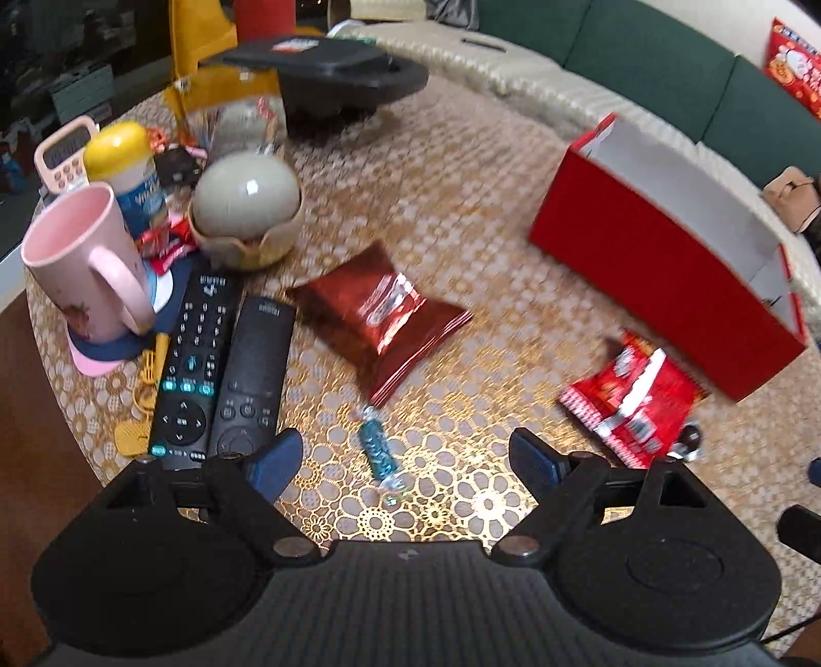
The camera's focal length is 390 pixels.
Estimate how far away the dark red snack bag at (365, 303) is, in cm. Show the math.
Actual size: about 8.0 cm
Edges: (333, 270), (420, 359)
Apparent size = sqrt((420 - 333)^2 + (359 - 270)^2) = 124 px
Distance from the camera = focal length * actual size / apparent size = 390 * 8.0 / 124 = 25.2 cm
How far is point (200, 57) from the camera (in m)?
0.728
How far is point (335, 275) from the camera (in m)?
0.240
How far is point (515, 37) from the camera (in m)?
1.207
